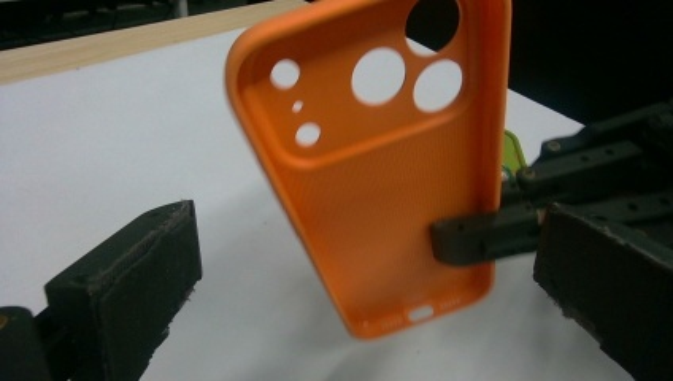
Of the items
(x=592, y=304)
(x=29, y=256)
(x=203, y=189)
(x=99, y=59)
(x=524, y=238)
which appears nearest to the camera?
(x=592, y=304)

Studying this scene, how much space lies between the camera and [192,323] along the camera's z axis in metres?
0.187

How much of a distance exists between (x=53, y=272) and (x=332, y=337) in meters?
0.160

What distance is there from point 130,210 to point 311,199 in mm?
167

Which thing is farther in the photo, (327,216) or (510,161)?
(510,161)

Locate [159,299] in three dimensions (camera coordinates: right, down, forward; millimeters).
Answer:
(-37, 23, 71)

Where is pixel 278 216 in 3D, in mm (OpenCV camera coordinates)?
(-41, 18, 246)

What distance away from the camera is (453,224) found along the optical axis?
135 millimetres

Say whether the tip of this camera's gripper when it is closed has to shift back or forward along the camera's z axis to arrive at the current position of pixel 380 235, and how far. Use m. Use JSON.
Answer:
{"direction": "forward", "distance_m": 0.024}

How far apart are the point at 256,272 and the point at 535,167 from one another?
6.42 inches

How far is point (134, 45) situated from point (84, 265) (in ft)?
1.410

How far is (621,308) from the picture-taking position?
2.64 inches

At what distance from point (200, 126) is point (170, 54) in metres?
0.122

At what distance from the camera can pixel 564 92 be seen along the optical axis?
2.591 feet

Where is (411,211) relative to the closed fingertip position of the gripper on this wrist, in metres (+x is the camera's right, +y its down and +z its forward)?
(0.020, 0.001, 0.021)

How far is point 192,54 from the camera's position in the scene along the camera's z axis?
36.5 centimetres

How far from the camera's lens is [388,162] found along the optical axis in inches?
4.62

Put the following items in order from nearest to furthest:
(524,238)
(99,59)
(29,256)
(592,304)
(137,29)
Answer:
(592,304), (524,238), (29,256), (99,59), (137,29)

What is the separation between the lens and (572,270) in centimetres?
7.8

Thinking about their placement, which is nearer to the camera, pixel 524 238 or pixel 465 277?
pixel 524 238

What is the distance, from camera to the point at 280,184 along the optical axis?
0.109m

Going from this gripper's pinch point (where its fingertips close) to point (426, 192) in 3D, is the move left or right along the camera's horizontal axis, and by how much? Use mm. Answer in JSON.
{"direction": "right", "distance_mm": 24}

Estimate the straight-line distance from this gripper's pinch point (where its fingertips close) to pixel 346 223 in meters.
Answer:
0.017

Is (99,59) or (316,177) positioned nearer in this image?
(316,177)

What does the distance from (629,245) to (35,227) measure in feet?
0.904

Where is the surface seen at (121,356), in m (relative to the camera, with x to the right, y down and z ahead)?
(-0.038, 0.029, 0.061)

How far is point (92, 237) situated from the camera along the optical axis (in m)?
0.209
